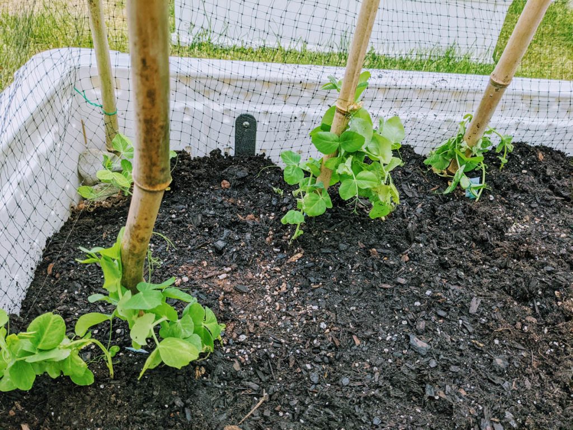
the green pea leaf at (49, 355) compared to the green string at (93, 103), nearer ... green pea leaf
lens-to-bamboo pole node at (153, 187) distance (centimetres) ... 67.5
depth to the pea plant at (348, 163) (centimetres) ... 92.7
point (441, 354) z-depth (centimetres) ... 88.9
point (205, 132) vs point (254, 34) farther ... point (254, 34)
